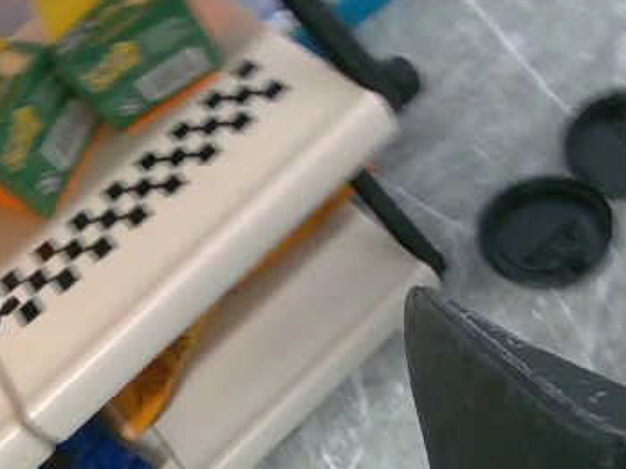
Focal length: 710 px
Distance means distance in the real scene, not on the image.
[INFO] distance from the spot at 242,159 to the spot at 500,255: 9.9 in
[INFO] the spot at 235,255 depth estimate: 13.5 in
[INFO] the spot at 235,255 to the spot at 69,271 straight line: 3.5 in
